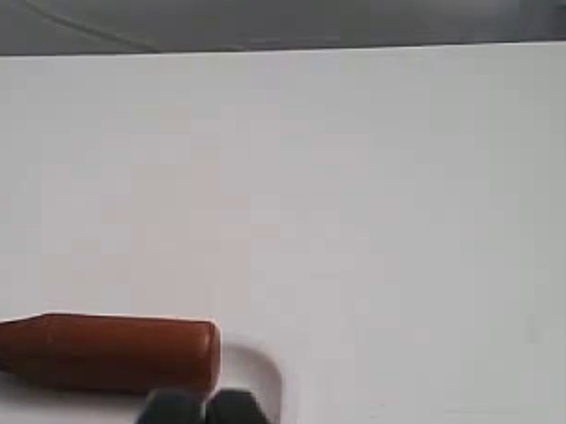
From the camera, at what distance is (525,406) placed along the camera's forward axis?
38.5 centimetres

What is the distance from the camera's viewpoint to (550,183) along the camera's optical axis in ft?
1.774

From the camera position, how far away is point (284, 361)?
0.401 meters

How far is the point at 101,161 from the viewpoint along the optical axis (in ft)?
1.810

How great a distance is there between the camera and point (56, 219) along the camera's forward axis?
1.627 feet

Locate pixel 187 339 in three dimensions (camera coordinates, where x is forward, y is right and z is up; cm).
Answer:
(37.2, -3.9, -5.2)

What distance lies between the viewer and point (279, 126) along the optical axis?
0.596m

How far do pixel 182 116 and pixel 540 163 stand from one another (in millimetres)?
224

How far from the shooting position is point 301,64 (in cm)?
68.1

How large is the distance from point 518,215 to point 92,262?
0.228 metres

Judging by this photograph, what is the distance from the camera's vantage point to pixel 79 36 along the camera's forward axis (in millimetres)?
765

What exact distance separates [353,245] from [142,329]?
0.476 ft

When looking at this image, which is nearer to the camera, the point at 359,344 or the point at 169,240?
the point at 359,344

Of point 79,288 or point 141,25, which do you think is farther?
point 141,25

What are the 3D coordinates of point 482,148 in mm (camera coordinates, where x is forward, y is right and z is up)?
(574, 119, 38)

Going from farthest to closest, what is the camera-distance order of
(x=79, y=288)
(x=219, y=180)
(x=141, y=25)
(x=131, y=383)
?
(x=141, y=25)
(x=219, y=180)
(x=79, y=288)
(x=131, y=383)

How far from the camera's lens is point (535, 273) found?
1.527ft

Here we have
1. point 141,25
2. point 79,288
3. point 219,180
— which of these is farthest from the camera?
point 141,25

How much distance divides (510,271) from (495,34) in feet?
1.183

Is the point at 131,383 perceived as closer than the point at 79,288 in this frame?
Yes

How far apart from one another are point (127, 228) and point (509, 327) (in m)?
0.200

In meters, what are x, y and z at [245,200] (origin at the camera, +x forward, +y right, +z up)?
(0.517, -0.021, 0.006)

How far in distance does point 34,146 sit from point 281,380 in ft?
0.852
